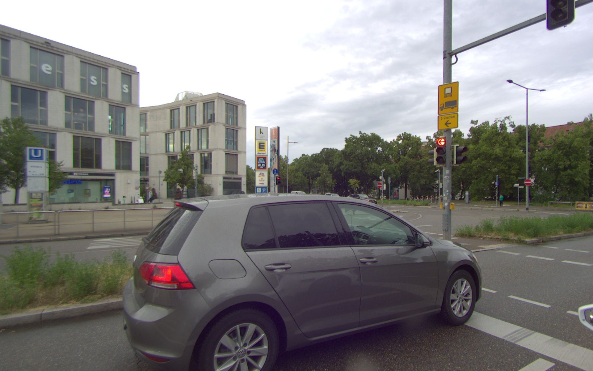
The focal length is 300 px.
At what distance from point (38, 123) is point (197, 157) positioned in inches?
870

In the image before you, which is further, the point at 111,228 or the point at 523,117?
the point at 523,117

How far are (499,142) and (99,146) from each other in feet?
183

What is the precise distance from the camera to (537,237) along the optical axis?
397 inches

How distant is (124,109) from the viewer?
121 feet

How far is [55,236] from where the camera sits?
1093 centimetres

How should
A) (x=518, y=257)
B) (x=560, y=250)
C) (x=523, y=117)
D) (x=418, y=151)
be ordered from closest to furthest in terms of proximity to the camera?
(x=518, y=257), (x=560, y=250), (x=523, y=117), (x=418, y=151)

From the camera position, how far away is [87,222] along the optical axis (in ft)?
49.4

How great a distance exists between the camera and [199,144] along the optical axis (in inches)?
1983

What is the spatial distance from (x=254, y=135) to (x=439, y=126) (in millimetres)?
31571

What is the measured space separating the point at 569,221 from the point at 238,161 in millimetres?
45359

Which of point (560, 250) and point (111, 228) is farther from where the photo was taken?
point (111, 228)

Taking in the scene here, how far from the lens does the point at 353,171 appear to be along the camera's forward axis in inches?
2875

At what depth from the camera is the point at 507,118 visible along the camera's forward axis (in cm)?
4871

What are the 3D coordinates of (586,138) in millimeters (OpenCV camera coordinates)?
(43591, -7093, 46016)

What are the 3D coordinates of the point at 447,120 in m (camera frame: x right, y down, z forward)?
(4.61, -1.99, 9.42)

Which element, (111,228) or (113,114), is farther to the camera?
(113,114)

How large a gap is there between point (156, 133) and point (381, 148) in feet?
142

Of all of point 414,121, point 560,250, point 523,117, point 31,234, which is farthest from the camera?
point 523,117

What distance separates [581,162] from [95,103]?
197ft

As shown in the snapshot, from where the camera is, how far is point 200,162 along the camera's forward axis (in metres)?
50.6

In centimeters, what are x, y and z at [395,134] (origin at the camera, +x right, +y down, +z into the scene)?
(2345, -1227, 7338)

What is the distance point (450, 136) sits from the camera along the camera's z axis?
54.4m
